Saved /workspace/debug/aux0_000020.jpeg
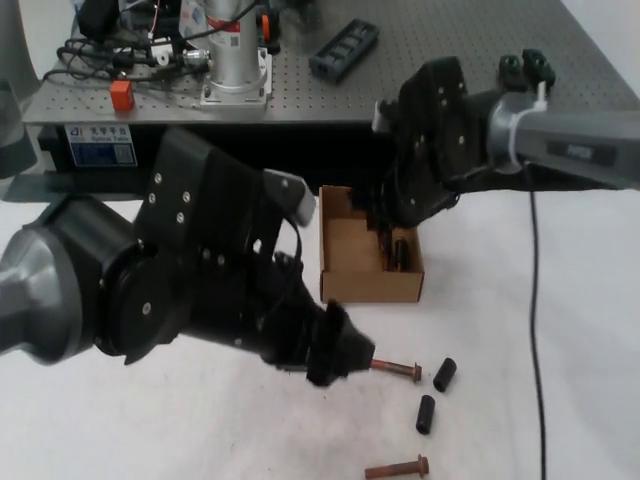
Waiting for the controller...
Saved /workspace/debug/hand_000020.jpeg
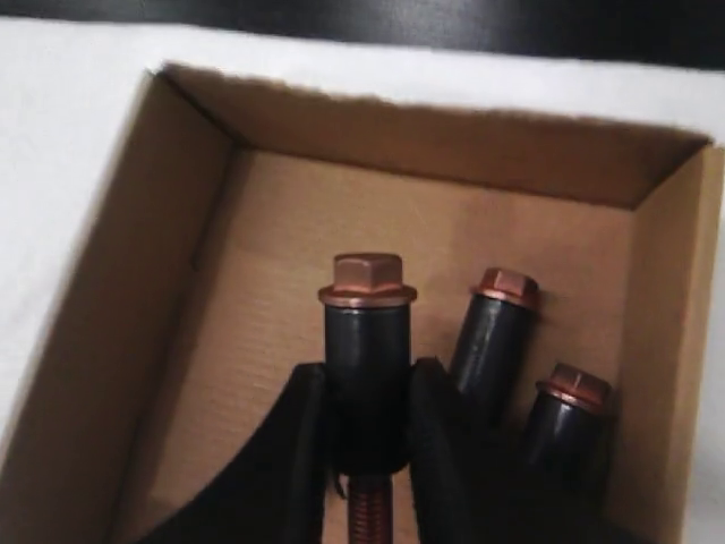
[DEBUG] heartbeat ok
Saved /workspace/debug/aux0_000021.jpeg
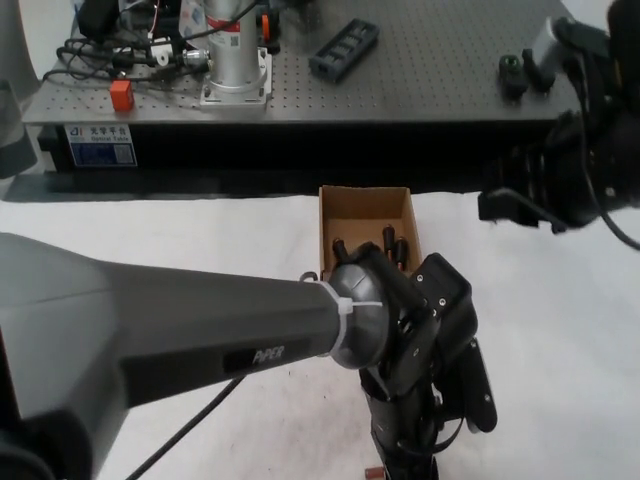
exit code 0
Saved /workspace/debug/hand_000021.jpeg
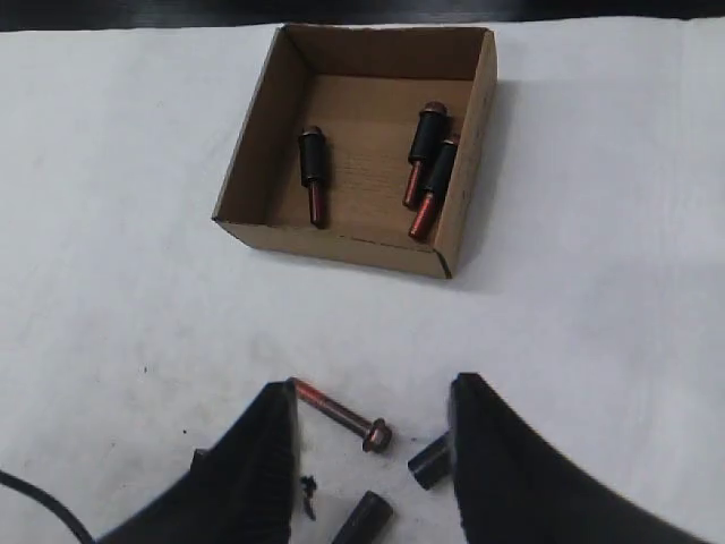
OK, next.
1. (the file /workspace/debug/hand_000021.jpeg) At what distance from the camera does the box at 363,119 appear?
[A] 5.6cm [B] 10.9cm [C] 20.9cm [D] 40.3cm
D
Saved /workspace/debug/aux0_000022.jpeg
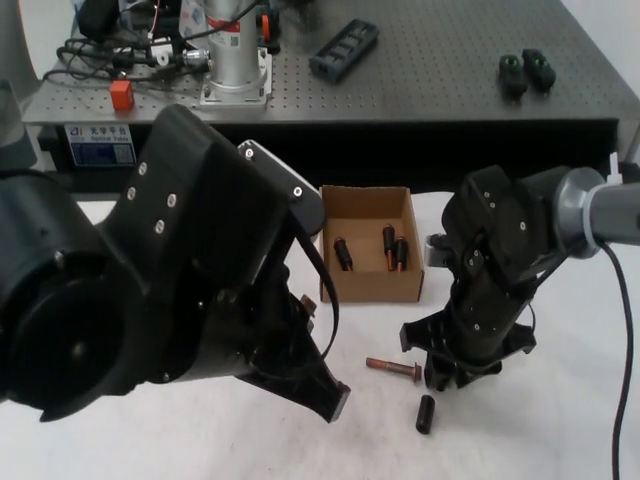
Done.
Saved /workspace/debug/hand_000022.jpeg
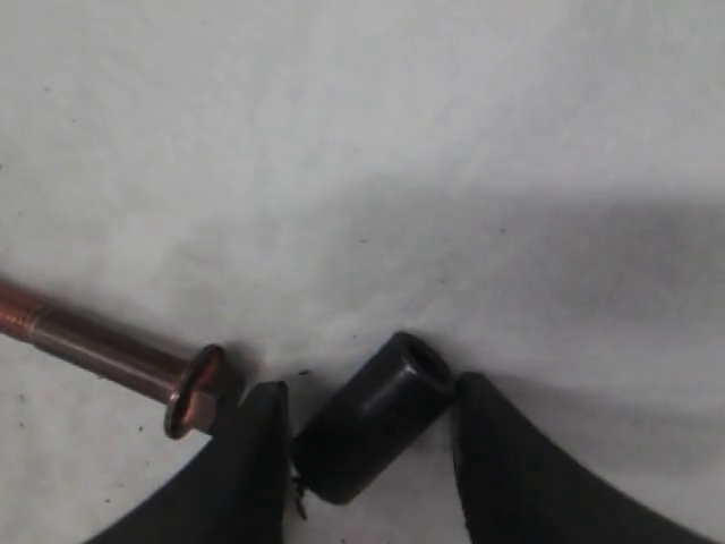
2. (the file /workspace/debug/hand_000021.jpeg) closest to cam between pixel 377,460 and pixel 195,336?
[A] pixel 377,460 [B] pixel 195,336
A
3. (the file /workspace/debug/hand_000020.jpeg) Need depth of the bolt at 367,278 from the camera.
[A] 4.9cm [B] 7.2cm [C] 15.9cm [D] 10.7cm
D
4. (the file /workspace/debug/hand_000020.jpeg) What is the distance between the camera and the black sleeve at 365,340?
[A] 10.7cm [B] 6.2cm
A
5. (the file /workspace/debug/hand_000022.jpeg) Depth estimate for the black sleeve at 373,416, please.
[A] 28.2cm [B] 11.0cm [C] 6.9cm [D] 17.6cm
B
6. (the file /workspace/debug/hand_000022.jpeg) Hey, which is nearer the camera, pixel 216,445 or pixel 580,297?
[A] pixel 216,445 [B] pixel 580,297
A
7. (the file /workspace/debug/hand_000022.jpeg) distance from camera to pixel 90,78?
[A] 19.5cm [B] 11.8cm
B
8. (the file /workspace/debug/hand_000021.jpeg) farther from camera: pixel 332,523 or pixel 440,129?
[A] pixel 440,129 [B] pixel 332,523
A
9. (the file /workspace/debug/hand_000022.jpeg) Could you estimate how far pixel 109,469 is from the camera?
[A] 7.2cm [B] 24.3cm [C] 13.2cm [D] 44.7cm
C
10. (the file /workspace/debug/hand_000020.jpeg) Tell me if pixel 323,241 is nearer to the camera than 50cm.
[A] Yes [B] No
A
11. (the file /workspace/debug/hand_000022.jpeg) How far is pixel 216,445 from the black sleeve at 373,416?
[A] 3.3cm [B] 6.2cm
A
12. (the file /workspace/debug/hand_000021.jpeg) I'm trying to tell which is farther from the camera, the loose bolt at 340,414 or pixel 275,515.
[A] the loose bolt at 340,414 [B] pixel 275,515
A
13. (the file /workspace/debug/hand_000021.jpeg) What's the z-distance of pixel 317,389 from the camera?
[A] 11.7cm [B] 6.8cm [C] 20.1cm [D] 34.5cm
D
